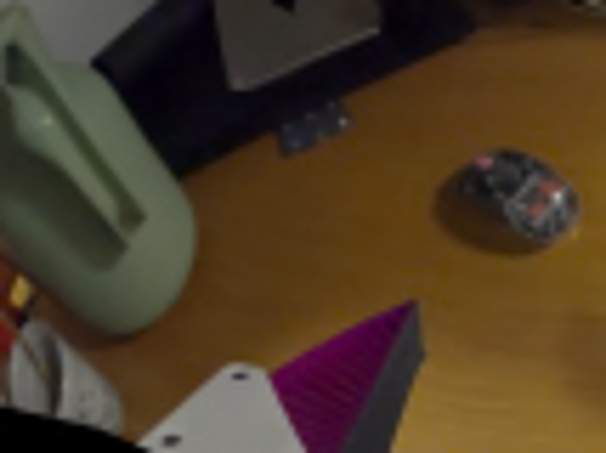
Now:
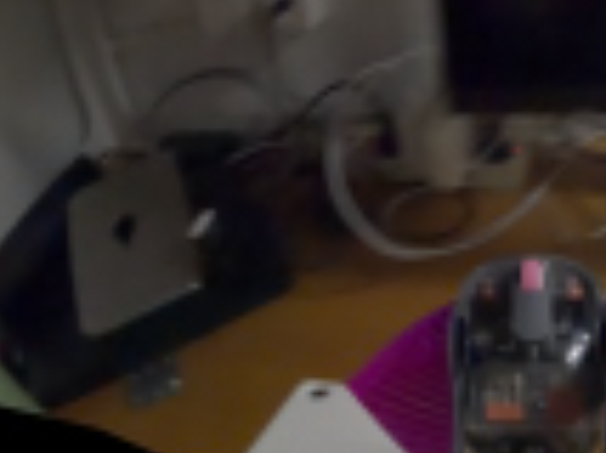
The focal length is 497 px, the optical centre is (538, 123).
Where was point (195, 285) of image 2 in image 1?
[374, 31]
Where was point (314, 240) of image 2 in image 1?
[484, 5]
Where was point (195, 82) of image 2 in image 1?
out of view
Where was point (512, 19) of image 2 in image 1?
out of view
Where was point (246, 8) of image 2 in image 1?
out of view
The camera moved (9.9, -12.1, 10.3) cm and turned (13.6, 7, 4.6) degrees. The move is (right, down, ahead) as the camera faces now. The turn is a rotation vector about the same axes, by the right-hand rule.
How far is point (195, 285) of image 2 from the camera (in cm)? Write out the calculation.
Same point in image 1: (374, 31)
Lens distortion: too large to triangulate
Depth by eye ≈ 37.0 cm
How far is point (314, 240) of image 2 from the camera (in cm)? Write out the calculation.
Same point in image 1: (484, 5)
Lens distortion: too large to triangulate
Depth by eye ≈ 49.0 cm
